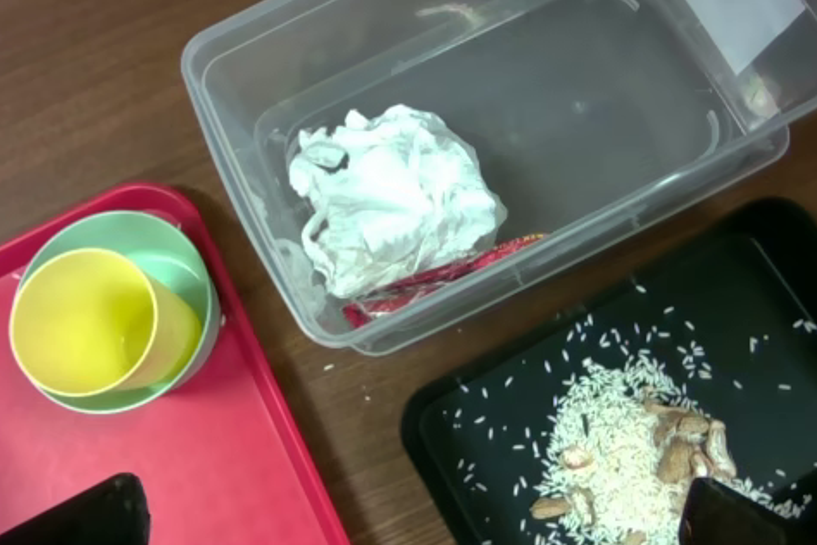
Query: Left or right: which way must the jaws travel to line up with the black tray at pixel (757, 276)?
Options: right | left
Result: right
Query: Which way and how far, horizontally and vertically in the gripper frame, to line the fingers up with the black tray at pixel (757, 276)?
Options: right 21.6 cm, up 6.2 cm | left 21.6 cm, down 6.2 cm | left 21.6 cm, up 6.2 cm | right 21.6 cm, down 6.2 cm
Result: right 21.6 cm, down 6.2 cm
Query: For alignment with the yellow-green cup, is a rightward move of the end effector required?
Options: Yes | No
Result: No
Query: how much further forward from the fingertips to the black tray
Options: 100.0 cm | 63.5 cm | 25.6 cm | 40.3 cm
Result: 25.6 cm
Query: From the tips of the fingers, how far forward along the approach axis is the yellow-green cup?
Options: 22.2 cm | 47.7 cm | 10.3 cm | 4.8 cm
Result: 22.2 cm
